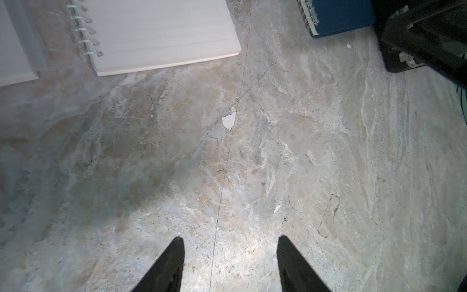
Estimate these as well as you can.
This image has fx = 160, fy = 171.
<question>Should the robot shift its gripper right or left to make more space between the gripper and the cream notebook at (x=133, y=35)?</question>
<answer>Right</answer>
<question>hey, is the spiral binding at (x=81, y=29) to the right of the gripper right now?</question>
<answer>No</answer>
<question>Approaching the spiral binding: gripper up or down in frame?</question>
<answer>Up</answer>
